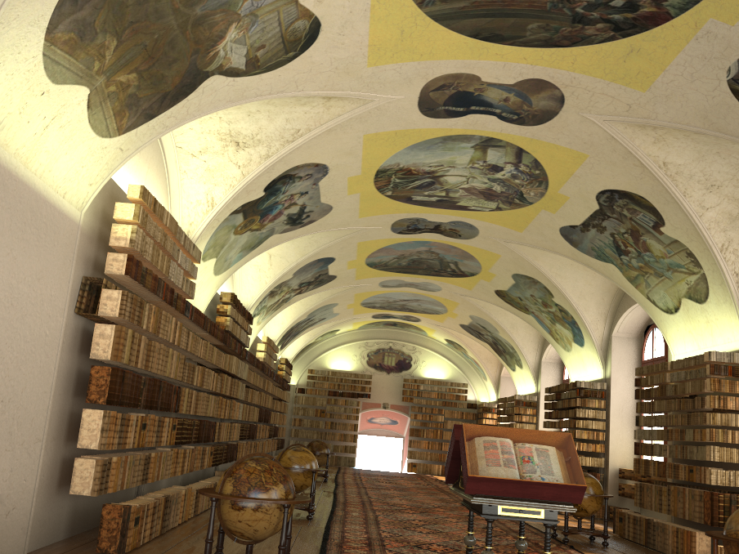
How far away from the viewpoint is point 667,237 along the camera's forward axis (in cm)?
1466

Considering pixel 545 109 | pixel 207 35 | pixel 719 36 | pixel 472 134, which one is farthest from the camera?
pixel 472 134

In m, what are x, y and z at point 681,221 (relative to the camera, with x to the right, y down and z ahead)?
(5.92, -1.06, 13.85)

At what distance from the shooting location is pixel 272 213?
15861 millimetres

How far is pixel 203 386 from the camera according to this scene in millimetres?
15071

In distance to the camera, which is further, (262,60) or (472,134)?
(472,134)

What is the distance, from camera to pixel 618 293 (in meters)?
20.9

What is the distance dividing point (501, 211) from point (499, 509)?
11.0 metres

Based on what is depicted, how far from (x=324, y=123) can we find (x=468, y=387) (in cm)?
2809

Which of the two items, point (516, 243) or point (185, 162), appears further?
point (516, 243)

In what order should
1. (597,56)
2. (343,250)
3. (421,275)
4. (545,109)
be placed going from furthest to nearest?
(421,275)
(343,250)
(545,109)
(597,56)

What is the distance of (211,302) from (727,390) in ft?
38.3

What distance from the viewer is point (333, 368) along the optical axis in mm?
38738

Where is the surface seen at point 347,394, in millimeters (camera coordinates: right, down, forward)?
(-1130, 6123, 37677)

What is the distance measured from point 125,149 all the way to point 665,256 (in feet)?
36.4

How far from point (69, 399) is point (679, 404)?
11.4 metres

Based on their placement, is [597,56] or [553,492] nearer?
[553,492]

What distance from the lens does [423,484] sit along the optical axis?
27857 mm

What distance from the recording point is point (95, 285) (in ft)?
32.9

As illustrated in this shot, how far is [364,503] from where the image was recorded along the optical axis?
59.5ft

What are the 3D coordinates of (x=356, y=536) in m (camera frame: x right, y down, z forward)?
(-0.23, 4.43, 12.28)

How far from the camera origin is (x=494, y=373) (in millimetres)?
36944

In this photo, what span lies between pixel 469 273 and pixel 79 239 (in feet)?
54.6
